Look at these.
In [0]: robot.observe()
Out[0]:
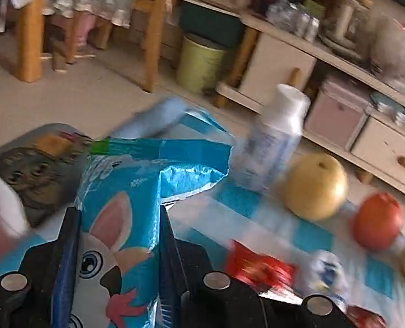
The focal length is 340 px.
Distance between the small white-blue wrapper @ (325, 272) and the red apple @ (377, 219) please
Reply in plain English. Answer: About 0.115 m.
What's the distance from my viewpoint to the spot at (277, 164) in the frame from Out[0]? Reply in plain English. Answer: 0.405 m or so.
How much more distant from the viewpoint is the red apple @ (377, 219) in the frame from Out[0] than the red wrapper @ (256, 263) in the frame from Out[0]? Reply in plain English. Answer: By about 0.083 m.
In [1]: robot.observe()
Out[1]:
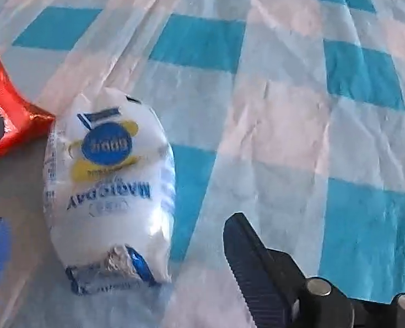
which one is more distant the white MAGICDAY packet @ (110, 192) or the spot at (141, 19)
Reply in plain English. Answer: I think the spot at (141, 19).
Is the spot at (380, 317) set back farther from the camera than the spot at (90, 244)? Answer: No
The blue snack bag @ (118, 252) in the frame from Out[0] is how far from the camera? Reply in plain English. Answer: It's roughly 0.094 m from the lens.
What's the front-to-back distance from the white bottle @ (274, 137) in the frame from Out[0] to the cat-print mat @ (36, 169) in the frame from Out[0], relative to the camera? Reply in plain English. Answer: Around 0.204 m deeper.
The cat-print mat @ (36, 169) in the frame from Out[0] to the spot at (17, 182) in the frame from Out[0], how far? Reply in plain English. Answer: Estimated: 0.048 m.
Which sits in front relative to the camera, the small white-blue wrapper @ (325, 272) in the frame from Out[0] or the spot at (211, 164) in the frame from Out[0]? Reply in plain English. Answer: It's the spot at (211, 164) in the frame from Out[0].
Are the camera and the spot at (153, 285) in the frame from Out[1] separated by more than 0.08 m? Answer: Yes
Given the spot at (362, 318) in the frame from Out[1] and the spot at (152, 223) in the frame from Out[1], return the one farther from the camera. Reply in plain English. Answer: My answer is the spot at (152, 223) in the frame from Out[1].
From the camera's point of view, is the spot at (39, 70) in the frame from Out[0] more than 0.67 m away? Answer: Yes
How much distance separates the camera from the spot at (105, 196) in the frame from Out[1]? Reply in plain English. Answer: 0.121 m.
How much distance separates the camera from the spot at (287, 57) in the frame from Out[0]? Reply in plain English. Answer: I'd say 1.294 m.
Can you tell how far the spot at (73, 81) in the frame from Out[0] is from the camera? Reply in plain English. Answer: The spot at (73, 81) in the frame from Out[0] sits about 1.365 m away.
